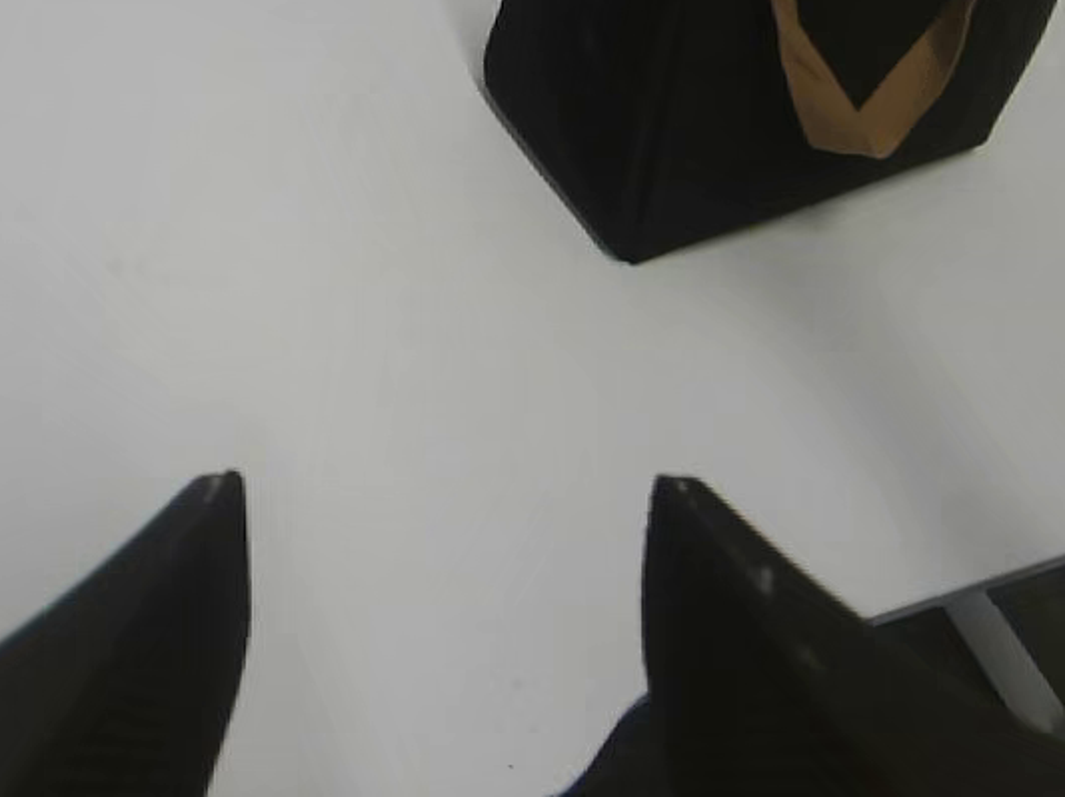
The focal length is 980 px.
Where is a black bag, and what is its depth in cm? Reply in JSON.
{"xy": [640, 76], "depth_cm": 41.9}
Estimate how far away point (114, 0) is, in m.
0.57
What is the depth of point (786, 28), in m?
0.40
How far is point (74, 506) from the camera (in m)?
0.37
